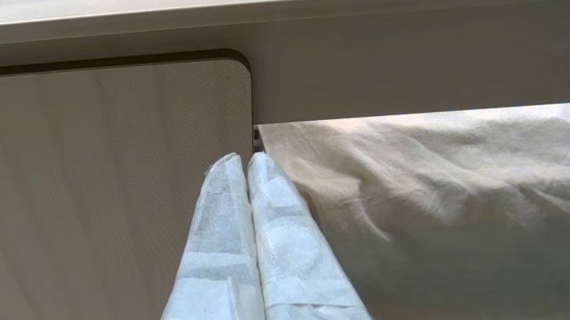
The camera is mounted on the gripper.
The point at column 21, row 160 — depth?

393 millimetres

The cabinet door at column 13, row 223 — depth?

436 millimetres

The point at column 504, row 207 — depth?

701 millimetres

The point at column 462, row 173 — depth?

707 millimetres

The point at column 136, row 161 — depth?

412 millimetres

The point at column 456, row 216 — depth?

699 millimetres

